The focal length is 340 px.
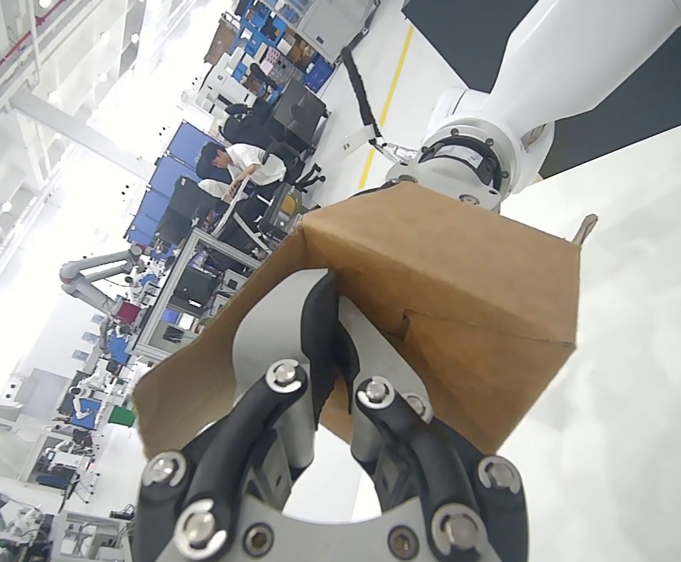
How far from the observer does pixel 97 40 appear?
6612 millimetres

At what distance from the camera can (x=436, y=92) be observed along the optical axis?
2.539 metres

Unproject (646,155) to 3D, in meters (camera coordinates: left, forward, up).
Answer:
(-0.414, 0.457, 0.171)

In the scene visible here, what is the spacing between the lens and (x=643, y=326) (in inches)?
14.70

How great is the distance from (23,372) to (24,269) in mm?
2003

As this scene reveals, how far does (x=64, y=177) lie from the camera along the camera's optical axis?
6.603 meters

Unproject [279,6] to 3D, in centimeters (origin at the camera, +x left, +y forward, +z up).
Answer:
(101.4, 567.1, 452.2)

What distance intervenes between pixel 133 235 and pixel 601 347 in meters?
7.839

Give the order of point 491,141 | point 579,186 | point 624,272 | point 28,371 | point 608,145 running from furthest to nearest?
point 28,371 > point 608,145 > point 579,186 > point 624,272 > point 491,141

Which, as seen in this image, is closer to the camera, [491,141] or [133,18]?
[491,141]

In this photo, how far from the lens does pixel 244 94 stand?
4417 mm

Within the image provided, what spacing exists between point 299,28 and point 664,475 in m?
6.730

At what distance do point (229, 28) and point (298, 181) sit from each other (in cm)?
510.5

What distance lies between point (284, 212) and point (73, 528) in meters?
4.073

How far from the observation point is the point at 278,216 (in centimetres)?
317.7

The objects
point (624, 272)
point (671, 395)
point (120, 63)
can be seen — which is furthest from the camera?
point (120, 63)

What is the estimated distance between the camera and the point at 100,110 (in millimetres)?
6624

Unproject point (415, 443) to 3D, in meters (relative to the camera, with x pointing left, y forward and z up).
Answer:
(-0.017, 0.075, -0.037)

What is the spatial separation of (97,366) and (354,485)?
6859mm

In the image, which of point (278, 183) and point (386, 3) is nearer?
point (278, 183)

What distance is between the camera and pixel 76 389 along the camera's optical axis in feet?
20.040

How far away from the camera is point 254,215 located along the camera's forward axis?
11.142 feet
